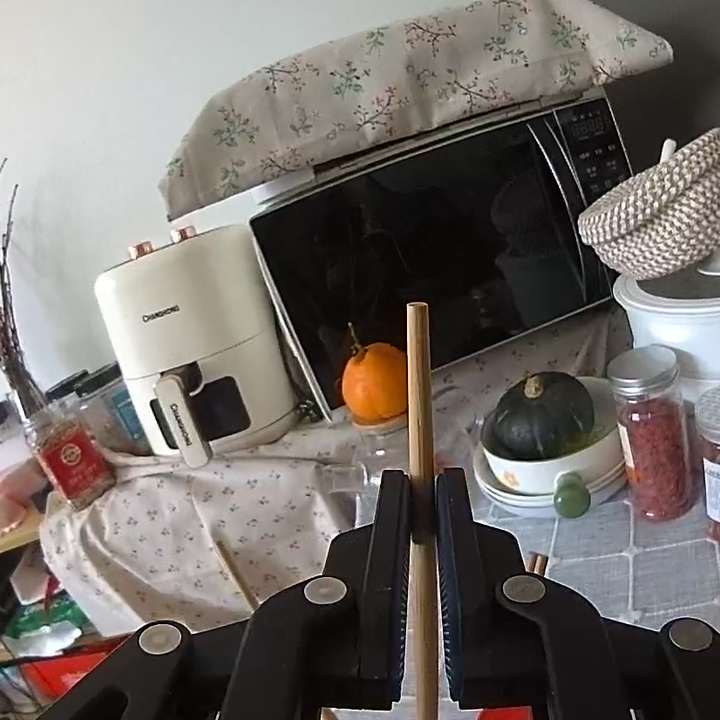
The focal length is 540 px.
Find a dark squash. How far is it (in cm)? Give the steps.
Location: (545, 417)
Endpoints: (499, 448), (586, 390)
Apparent span = √((586 - 499)² + (448 - 390)²) = 105 px
Physical span ≈ 9.8 cm
Distance = focal length × physical span / apparent span = 540 × 9.8 / 105 = 50.4 cm
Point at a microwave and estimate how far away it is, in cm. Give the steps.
Location: (458, 220)
Endpoints: (412, 137), (496, 345)
Apparent span = √((496 - 412)² + (345 - 137)²) = 224 px
Physical span ≈ 25.7 cm
Distance = focal length × physical span / apparent span = 540 × 25.7 / 224 = 62.0 cm
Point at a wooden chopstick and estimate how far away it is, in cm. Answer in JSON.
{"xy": [419, 319], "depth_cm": 13.9}
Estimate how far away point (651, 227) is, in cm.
41.1
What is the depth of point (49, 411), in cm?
65.2
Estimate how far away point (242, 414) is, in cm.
65.1
